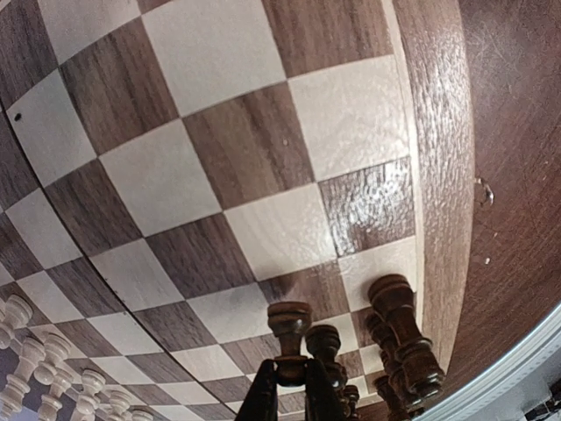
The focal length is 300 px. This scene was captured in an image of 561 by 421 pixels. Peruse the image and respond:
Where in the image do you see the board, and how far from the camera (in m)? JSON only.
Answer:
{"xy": [246, 149], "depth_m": 0.079}

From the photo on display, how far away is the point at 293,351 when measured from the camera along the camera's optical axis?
0.304ft

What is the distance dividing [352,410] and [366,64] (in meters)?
0.170

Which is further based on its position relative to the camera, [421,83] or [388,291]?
[388,291]

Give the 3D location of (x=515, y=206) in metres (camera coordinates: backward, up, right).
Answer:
(-0.126, 0.007, 0.122)

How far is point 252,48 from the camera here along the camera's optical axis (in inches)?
2.56

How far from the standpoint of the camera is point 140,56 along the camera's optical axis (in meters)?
0.062

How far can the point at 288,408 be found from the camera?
0.164 meters

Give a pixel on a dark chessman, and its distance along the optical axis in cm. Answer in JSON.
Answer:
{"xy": [289, 327], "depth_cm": 9.5}

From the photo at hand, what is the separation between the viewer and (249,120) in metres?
0.075

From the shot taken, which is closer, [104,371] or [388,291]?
[388,291]

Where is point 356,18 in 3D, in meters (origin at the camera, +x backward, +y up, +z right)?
(-0.063, 0.051, 0.017)

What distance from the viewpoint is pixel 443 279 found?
0.371 feet

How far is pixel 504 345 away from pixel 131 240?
30.0 centimetres

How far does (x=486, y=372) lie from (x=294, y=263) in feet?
0.934

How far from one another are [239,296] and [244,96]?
0.070 m

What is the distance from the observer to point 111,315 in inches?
4.33

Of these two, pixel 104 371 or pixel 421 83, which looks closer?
pixel 421 83

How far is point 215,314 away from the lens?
0.111 meters
